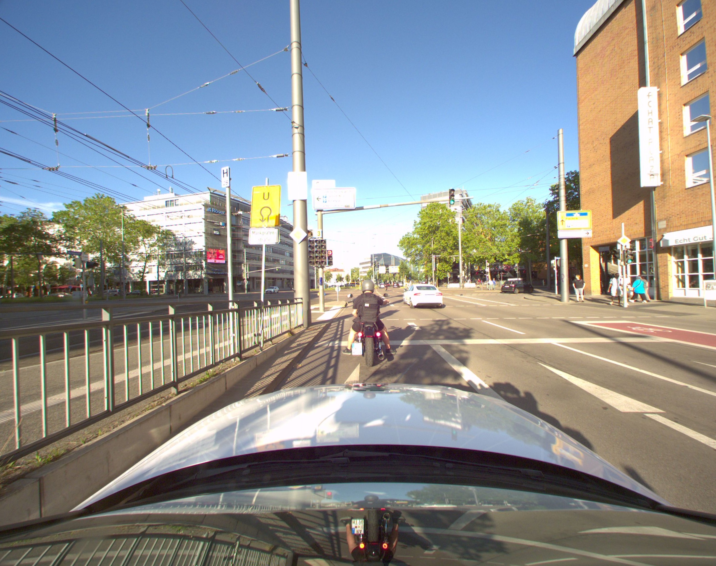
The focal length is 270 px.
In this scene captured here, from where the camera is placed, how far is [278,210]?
18.0ft

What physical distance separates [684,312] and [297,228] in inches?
648

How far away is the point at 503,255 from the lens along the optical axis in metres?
58.8

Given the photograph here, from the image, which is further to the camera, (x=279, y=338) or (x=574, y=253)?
(x=574, y=253)

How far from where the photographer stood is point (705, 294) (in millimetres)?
12283

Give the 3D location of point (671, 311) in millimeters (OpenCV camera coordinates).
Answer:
(13963, 1317, 12119)

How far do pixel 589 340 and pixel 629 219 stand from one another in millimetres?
17297

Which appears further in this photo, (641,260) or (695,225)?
(641,260)

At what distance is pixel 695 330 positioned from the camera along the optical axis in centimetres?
794

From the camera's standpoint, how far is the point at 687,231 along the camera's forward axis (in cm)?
1437

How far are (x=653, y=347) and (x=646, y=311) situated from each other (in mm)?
9485

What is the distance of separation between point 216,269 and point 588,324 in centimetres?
7146

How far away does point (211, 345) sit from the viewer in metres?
3.51

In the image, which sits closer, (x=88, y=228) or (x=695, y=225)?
(x=695, y=225)

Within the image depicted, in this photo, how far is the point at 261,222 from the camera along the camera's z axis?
544 cm

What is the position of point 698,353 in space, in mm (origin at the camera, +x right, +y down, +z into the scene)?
(6833, 1454, 5459)

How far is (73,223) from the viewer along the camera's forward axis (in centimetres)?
4722

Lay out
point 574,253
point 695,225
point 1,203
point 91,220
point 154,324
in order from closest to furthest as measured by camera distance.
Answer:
point 154,324
point 695,225
point 1,203
point 574,253
point 91,220

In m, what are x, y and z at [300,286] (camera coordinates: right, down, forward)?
(-15.21, 1.30, 65.13)

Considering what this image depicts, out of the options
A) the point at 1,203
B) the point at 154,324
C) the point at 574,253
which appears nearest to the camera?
the point at 154,324

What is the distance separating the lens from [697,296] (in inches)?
562

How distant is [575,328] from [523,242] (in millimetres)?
44925

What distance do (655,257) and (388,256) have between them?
100ft
